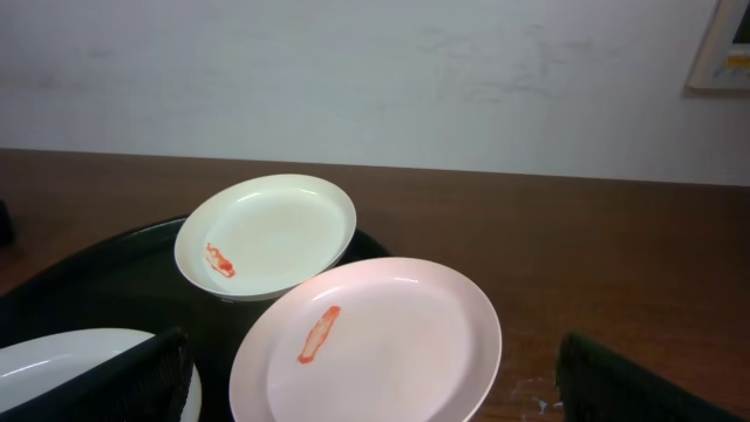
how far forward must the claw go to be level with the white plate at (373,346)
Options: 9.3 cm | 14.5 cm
14.5 cm

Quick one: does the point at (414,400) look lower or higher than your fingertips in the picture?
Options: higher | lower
lower

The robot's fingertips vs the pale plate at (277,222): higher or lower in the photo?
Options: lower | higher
lower

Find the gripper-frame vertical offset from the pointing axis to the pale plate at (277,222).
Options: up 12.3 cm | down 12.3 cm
down 12.3 cm

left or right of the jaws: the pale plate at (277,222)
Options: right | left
left

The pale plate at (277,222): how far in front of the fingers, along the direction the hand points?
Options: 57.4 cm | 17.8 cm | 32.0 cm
32.0 cm

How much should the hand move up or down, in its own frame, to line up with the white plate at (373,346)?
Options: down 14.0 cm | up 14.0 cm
down 14.0 cm

